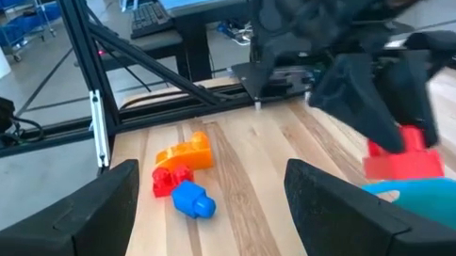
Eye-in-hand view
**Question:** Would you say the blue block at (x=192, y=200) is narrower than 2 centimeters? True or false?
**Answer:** false

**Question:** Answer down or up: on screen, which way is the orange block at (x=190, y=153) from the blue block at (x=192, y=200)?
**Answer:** up

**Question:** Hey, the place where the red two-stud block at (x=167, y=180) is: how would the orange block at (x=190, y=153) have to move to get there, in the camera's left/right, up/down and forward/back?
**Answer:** 3.6 centimeters left, 3.6 centimeters down, 3.3 centimeters back

